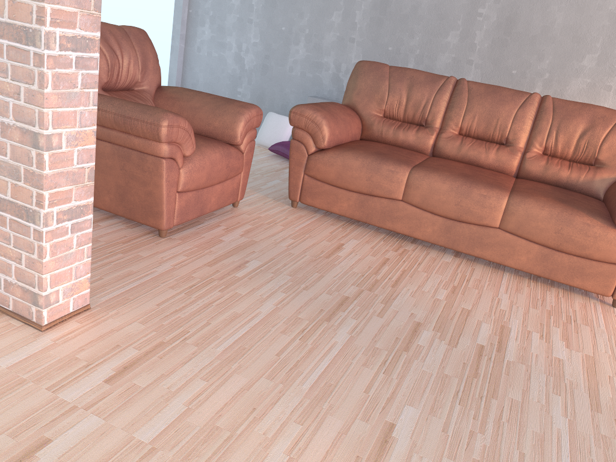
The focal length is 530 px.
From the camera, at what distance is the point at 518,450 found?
63.5 inches

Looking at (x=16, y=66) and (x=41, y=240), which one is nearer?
(x=16, y=66)

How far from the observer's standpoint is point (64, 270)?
5.78 ft

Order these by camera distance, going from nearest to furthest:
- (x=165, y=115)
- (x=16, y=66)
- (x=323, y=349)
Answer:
(x=16, y=66)
(x=323, y=349)
(x=165, y=115)

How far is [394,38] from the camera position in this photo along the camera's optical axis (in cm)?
460

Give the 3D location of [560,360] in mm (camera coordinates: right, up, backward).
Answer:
(1036, -530, -2189)

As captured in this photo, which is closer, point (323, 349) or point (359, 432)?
point (359, 432)

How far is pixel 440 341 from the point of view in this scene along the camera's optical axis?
2152 millimetres

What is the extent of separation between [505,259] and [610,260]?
1.67ft

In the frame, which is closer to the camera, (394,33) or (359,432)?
(359,432)

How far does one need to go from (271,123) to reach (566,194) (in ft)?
9.01

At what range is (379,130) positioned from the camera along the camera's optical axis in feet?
12.1

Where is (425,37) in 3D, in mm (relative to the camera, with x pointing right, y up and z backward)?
(987, 1631, -4500)

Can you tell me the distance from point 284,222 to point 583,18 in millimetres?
2834

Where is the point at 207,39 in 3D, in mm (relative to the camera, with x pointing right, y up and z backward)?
(-1008, 1916, -5335)

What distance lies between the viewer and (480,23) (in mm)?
4301

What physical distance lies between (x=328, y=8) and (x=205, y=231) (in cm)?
288

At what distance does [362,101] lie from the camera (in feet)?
12.4

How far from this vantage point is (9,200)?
166cm

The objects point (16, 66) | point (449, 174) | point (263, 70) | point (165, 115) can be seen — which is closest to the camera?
point (16, 66)

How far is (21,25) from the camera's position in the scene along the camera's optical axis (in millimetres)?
1463

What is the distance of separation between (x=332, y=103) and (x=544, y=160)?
1.41m

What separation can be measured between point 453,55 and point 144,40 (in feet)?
8.43
